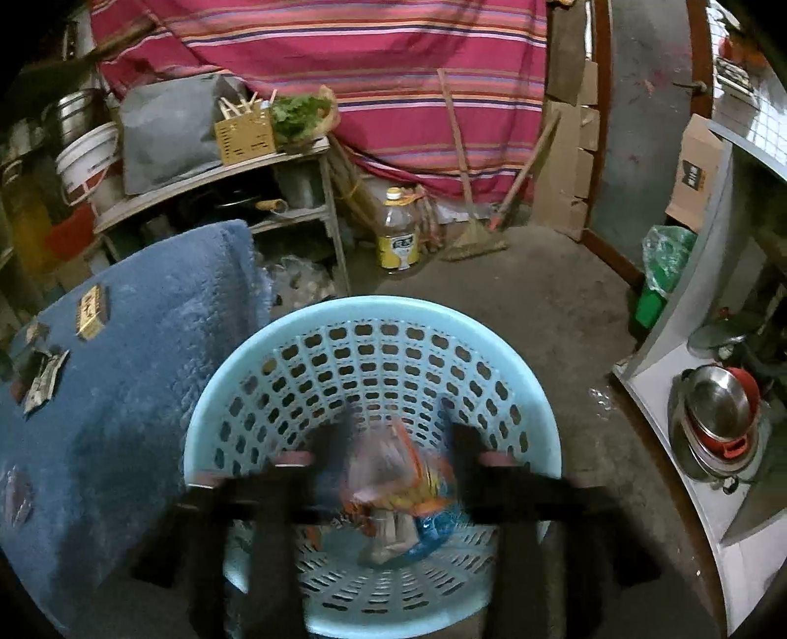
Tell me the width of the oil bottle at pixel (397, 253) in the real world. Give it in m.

0.131

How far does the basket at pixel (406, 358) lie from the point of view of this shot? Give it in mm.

286

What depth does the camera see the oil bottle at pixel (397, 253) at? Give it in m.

1.054

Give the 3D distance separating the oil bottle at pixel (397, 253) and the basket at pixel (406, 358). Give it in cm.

81.7

